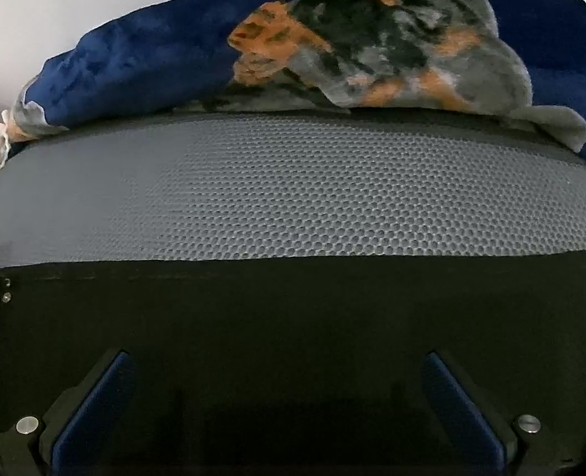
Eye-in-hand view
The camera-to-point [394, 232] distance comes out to 19.6 cm.
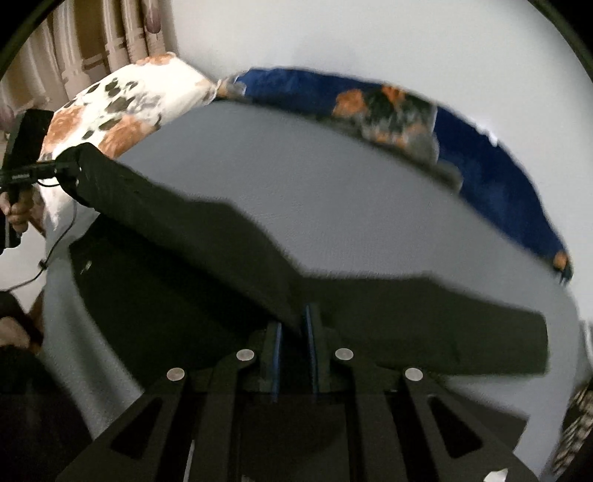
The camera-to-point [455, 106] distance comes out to 30.1 cm.
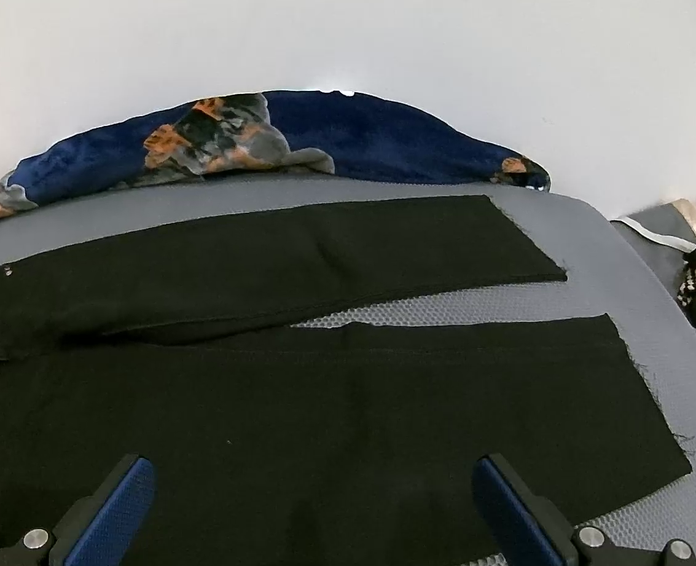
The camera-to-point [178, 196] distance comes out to 50.9 cm.
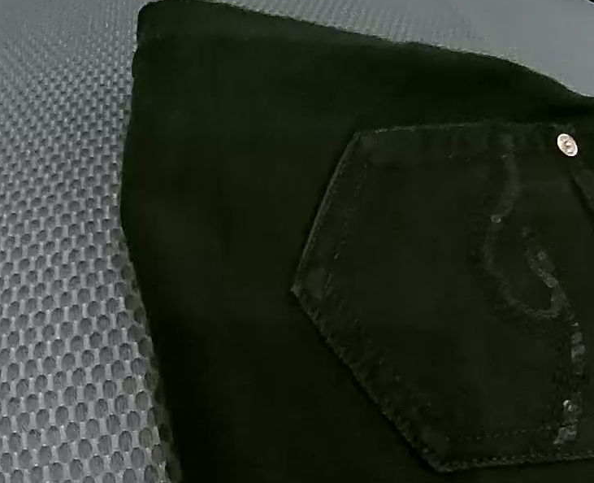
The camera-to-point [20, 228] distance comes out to 16.7 cm.
